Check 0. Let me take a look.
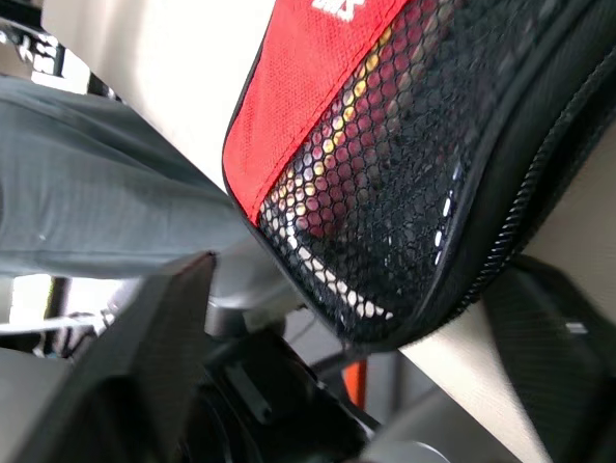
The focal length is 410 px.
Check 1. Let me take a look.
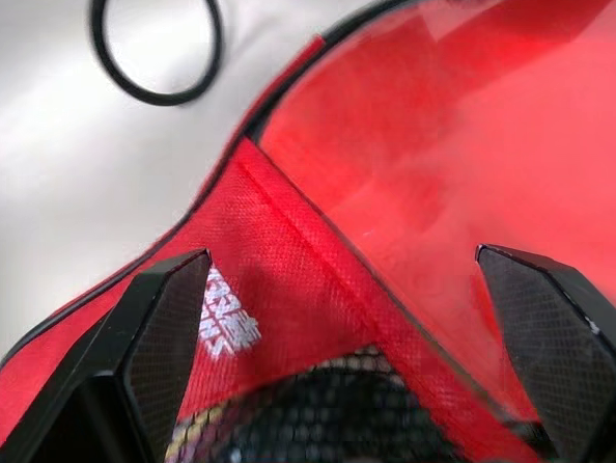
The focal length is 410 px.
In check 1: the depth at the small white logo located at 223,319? ~4.6 inches
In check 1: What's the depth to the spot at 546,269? ~3.1 inches
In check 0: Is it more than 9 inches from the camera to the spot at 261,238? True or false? False
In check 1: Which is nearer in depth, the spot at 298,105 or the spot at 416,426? The spot at 416,426
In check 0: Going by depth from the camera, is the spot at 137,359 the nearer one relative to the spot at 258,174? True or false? True
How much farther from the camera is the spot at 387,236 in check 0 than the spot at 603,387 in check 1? 1.5 inches
